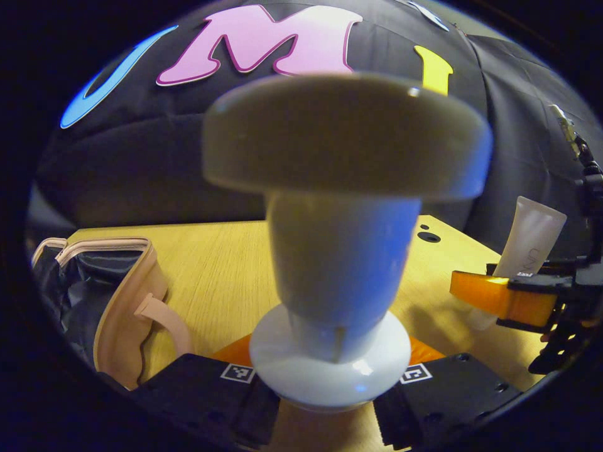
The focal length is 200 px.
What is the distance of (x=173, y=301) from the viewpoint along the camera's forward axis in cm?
20.7

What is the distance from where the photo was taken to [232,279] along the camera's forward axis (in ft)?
0.870

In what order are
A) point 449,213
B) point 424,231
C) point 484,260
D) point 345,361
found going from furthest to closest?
point 449,213, point 424,231, point 484,260, point 345,361

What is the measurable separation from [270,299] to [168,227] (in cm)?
33.4

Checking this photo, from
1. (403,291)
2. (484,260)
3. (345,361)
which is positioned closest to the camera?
(345,361)

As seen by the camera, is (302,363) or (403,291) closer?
(302,363)

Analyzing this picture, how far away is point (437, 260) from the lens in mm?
313

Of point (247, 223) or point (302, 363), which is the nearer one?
point (302, 363)

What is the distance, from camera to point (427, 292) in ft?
0.774

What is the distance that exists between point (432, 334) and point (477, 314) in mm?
65

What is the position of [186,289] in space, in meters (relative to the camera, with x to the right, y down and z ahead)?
(-0.160, 0.095, 0.233)

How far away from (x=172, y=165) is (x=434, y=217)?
0.715 metres

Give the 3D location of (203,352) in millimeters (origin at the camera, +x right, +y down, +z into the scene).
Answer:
(-105, 139, 146)

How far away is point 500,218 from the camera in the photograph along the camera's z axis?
45.6 centimetres

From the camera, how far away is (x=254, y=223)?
44.4cm

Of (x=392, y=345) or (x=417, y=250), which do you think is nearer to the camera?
(x=392, y=345)

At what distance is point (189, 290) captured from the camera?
0.233 metres

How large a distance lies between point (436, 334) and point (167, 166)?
1.700ft

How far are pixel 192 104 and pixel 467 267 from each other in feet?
1.980

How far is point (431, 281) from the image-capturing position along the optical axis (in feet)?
0.848

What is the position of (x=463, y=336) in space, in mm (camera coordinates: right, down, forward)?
(184, 151, 147)

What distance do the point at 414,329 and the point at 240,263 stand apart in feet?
0.860

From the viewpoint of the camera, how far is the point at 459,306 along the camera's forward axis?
0.648 feet
